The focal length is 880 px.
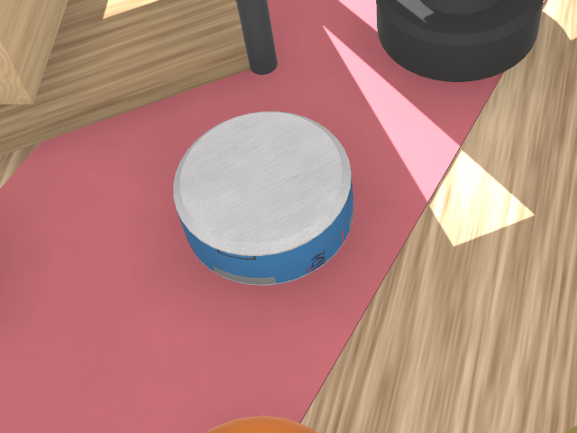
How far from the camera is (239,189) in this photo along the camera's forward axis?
41.1 centimetres

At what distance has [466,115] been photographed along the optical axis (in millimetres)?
467

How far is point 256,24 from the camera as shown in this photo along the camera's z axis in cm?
46.9

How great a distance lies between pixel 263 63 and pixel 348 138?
0.225 feet

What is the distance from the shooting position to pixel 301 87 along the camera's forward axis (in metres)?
0.491

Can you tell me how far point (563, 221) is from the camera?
425mm

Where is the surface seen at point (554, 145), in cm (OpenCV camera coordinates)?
(13.6, -3.6, 45.2)

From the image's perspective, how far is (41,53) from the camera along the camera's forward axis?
0.501 meters

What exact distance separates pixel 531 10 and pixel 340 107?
0.111 metres

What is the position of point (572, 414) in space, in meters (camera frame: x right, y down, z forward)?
(0.120, 0.083, 0.371)

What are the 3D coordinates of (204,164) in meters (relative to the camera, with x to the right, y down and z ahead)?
(-0.040, -0.025, 0.422)

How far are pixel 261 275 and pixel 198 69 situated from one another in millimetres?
143

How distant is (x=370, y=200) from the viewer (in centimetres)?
44.2

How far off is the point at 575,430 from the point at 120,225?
0.286 metres

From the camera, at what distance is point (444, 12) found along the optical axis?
462 mm

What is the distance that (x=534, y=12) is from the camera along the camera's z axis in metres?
0.460
